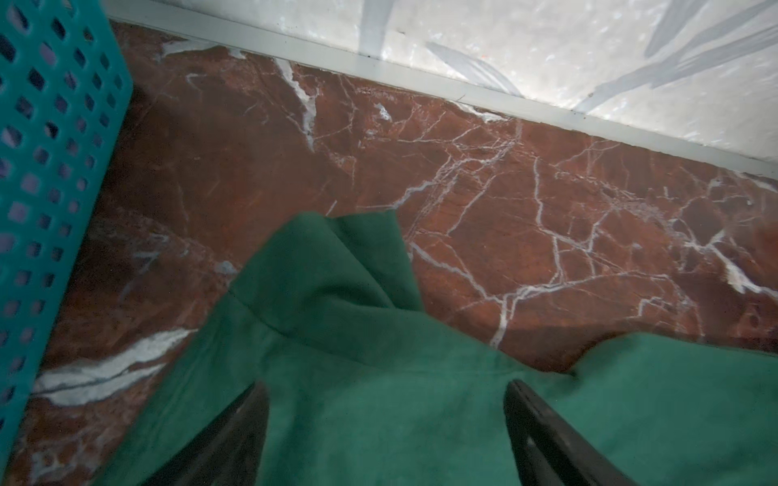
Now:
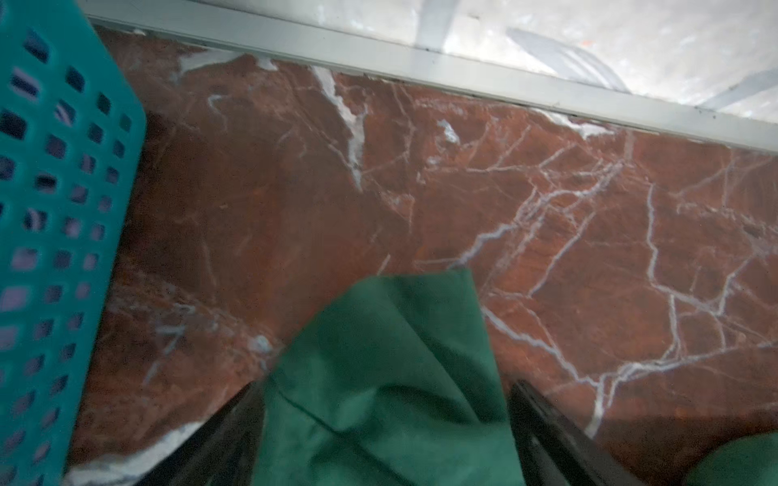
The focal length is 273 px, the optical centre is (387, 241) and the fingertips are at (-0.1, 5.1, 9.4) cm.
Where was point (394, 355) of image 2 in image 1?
[332, 266]
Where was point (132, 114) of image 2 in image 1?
[123, 77]
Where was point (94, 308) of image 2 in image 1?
[79, 228]
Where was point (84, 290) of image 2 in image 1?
[75, 207]
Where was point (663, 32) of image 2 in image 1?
[532, 50]
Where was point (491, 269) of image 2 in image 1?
[417, 213]
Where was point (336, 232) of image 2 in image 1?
[292, 182]
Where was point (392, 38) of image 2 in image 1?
[340, 46]
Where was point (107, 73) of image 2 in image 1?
[108, 40]
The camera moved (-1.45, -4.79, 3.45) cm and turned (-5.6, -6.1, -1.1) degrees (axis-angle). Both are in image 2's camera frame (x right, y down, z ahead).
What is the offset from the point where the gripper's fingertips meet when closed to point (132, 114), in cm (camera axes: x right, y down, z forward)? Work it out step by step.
Match in image 1: (123, 77)
Lens distortion: small, but non-square pixels can throw off triangulation
Estimated depth ≈ 11.8 cm
Right of the camera ≈ -11.1 cm
Down from the camera ≈ -5.2 cm
From the fingertips = (right, down, depth) - fingertips = (-11.1, -5.2, 11.8) - (-0.1, 5.1, 9.4) = (-11.0, -10.3, 2.4) cm
Is that point where the fingertips would close? no
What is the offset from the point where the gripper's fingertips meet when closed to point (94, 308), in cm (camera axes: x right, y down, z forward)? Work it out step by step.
Match in image 1: (79, 228)
Lens distortion: small
Corrected for the turn = (79, 228) rotated by (5.6, 6.1, 1.1) degrees = (136, 199)
Parallax in y = 199 - 308 = -109 px
Pixels from centre = 199 - 241 = -42 px
Depth = (focal length · move down - pixels from centre · move ahead) / parallax = (273 · (-4.79) - (-42) · 3.45) / (-109) = (-1307.67 - (-144.9)) / (-109) = -1162.77 / (-109) = 10.7 cm
Right of the camera ≈ -11.5 cm
Down from the camera ≈ 2.4 cm
From the fingertips = (right, down, depth) - fingertips = (-11.5, 2.4, 10.7) - (-0.1, 5.1, 9.4) = (-11.4, -2.7, 1.3) cm
Is that point where the fingertips would close? no
